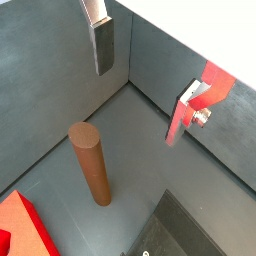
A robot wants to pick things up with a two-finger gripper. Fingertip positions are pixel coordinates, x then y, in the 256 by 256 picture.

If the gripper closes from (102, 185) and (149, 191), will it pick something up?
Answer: No

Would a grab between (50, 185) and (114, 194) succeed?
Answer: No

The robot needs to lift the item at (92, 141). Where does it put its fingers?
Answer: [[79, 172], [101, 140]]

